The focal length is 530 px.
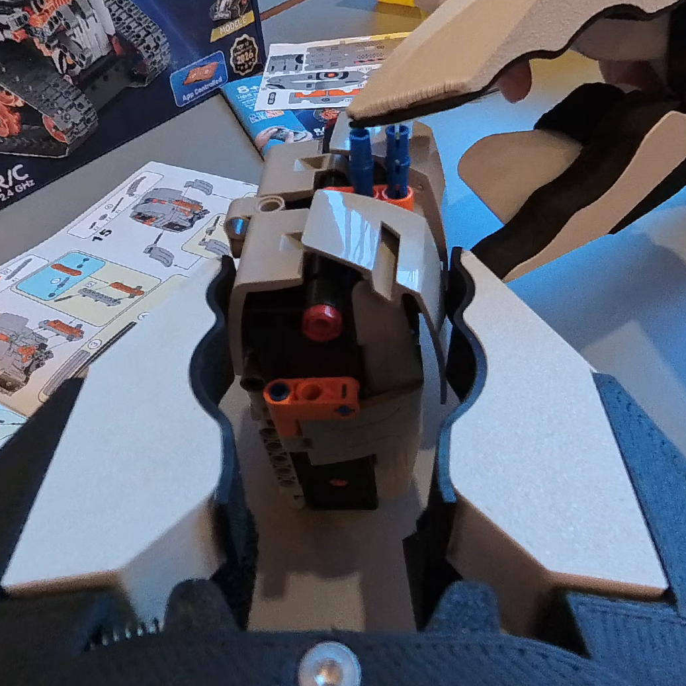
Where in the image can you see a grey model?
[328, 344]

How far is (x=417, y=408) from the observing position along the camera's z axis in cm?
14.0

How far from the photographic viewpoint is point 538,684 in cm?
5.2

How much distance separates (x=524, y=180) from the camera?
17.6 centimetres

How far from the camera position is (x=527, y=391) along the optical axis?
88mm

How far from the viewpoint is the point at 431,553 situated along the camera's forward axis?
0.183 m

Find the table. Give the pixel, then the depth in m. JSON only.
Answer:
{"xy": [672, 288], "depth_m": 0.245}

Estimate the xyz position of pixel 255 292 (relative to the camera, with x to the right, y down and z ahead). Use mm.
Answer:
(-19, -12, 115)

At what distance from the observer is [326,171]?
129 millimetres

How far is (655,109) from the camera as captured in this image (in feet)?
0.502

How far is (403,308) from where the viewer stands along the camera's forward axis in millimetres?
113

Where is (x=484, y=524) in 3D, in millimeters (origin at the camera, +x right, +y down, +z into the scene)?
(18, 23, 70)
